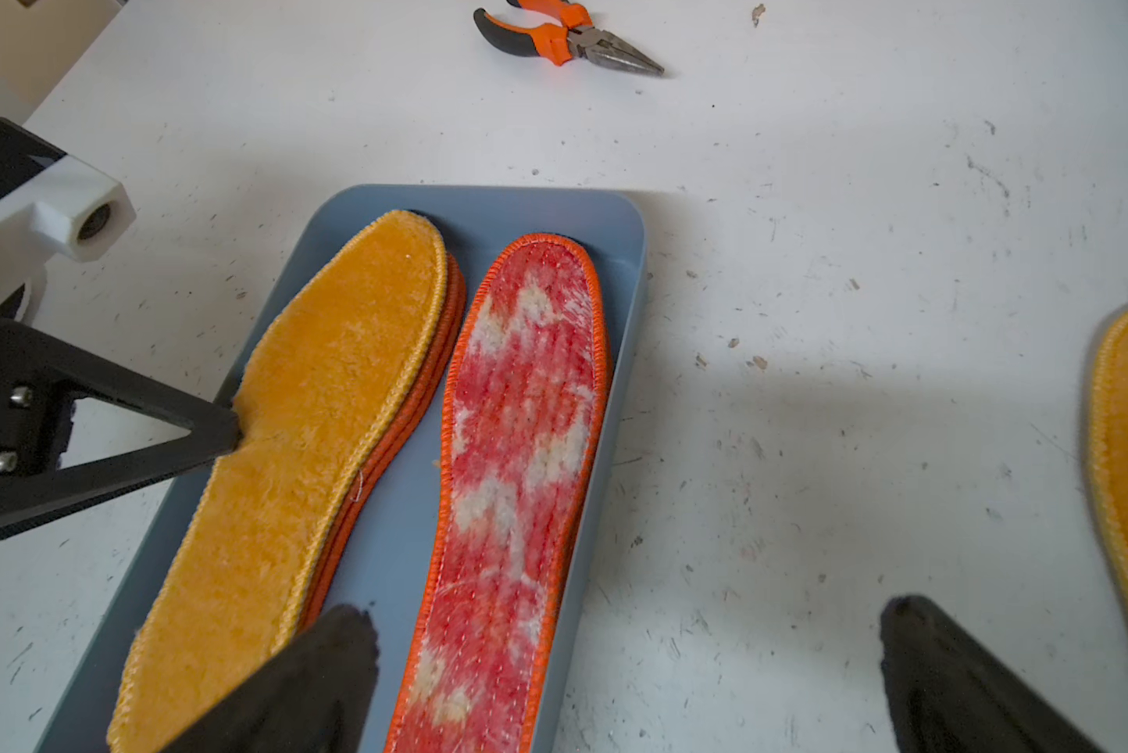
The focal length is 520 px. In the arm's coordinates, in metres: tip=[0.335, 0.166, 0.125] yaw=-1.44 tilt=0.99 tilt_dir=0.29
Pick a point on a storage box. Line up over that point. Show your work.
Storage box: at (387, 560)
Going straight down, the gripper lands at: (689, 645)
Gap right in the image ~ -0.131 m
Gap up in the image ~ 0.028 m
Image right, in the arm's axes = (cos(yaw), sin(yaw)) = (cos(-1.44), sin(-1.44)) = (0.130, -0.991)
Image up, in the arm's axes = (-sin(yaw), cos(yaw)) = (0.991, 0.130)
Move = gap right * image right + gap up * image up = -0.131 * (0.130, -0.991) + 0.028 * (0.991, 0.130) = (0.011, 0.133) m
Goal = tip + move = (0.335, 0.166) + (0.011, 0.133) = (0.346, 0.299) m
Distance to move = sqrt(0.011**2 + 0.133**2) = 0.133 m
Lined up before the move (within 0.02 m)? 0.133 >= 0.02, so no
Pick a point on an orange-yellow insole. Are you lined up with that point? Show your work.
Orange-yellow insole: at (328, 406)
Going straight down, the gripper lands at: (689, 645)
Gap right in the image ~ -0.157 m
Gap up in the image ~ 0.086 m
Image right, in the arm's axes = (cos(yaw), sin(yaw)) = (cos(-1.44), sin(-1.44)) = (0.130, -0.991)
Image up, in the arm's axes = (-sin(yaw), cos(yaw)) = (0.991, 0.130)
Move = gap right * image right + gap up * image up = -0.157 * (0.130, -0.991) + 0.086 * (0.991, 0.130) = (0.065, 0.167) m
Goal = tip + move = (0.335, 0.166) + (0.065, 0.167) = (0.400, 0.333) m
Distance to move = sqrt(0.065**2 + 0.167**2) = 0.179 m
Lined up (within 0.02 m)? 0.179 >= 0.02, so no
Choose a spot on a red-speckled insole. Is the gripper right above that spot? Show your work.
Red-speckled insole: at (521, 431)
Going straight down, the gripper lands at: (689, 645)
Gap right in the image ~ -0.065 m
Gap up in the image ~ 0.073 m
Image right, in the arm's axes = (cos(yaw), sin(yaw)) = (cos(-1.44), sin(-1.44)) = (0.130, -0.991)
Image up, in the arm's axes = (-sin(yaw), cos(yaw)) = (0.991, 0.130)
Move = gap right * image right + gap up * image up = -0.065 * (0.130, -0.991) + 0.073 * (0.991, 0.130) = (0.064, 0.074) m
Goal = tip + move = (0.335, 0.166) + (0.064, 0.074) = (0.399, 0.240) m
Distance to move = sqrt(0.064**2 + 0.074**2) = 0.098 m
Lined up (within 0.02 m)? 0.098 >= 0.02, so no
